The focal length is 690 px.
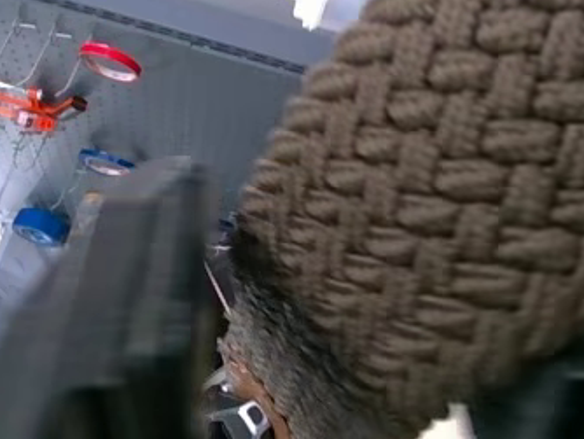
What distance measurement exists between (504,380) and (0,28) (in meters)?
1.009

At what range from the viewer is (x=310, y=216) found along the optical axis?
7.2 cm

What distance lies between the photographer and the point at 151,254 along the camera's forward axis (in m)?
0.063

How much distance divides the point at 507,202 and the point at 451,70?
0.49 inches

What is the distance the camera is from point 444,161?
6.1 centimetres

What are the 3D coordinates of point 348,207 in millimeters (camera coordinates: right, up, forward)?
(5, 1, 67)

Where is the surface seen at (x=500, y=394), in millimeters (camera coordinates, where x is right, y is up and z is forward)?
(19, -16, 66)

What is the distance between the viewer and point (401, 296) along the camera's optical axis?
67 mm

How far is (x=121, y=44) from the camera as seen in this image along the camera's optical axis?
93.5 centimetres

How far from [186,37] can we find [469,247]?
2.968ft

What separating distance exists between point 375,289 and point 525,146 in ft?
0.066

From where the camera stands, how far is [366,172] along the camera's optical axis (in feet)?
0.212

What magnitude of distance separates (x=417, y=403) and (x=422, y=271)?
0.052 feet

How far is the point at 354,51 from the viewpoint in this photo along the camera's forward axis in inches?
2.54

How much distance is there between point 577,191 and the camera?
5.8 cm

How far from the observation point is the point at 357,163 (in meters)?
0.065

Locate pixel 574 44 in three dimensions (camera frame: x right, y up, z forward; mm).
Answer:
(24, 15, 58)
